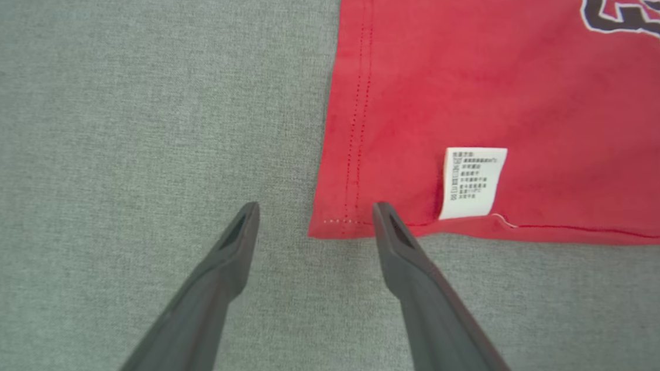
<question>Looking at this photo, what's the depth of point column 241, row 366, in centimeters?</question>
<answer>Roughly 12.7 centimeters from the viewpoint.</answer>
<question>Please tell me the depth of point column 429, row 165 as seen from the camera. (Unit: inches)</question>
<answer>Somewhere near 5.4 inches.</answer>
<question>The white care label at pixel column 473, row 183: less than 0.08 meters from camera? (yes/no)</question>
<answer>no</answer>
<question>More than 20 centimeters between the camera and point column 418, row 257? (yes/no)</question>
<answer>no</answer>
